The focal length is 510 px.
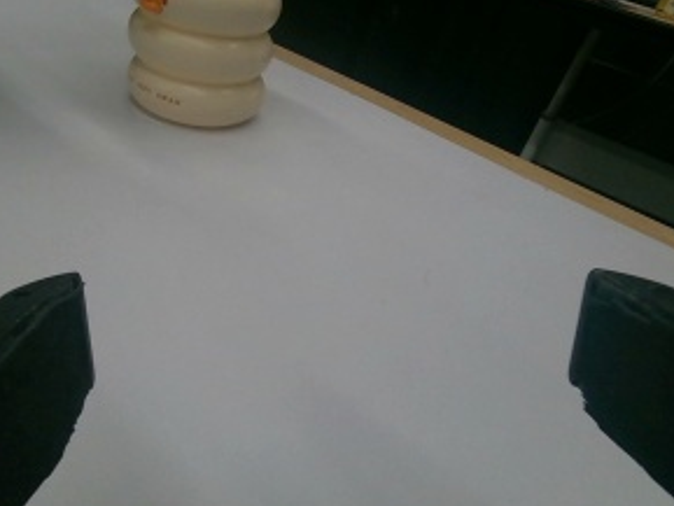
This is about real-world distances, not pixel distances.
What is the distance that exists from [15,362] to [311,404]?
0.15 m

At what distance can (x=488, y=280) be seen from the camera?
303 millimetres

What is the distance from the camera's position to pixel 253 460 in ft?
0.57

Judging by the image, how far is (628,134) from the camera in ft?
5.33

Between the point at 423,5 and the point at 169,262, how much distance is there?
1.68m

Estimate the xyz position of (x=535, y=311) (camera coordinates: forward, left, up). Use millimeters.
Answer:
(291, -108, -32)

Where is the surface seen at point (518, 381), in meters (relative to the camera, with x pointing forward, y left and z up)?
(0.244, -0.083, -0.060)

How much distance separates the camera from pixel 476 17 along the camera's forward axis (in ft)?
5.57

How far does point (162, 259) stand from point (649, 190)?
1.69m

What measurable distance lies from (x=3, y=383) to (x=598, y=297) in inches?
3.55

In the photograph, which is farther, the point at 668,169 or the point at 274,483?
the point at 668,169

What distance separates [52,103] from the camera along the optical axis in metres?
0.33

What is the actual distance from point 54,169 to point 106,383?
15.5 cm

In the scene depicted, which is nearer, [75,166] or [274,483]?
[274,483]

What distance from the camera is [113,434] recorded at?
0.543ft

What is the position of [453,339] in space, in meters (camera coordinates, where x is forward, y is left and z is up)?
(0.255, -0.056, -0.042)

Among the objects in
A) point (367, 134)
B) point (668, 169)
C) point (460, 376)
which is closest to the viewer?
point (460, 376)

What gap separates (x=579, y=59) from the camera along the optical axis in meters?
1.52

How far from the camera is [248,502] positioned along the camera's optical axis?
0.531 feet

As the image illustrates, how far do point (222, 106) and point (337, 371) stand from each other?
22.0 centimetres

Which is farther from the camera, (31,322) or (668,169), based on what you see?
(668,169)

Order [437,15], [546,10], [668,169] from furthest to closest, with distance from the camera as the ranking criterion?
[437,15], [668,169], [546,10]

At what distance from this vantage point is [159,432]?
171 mm
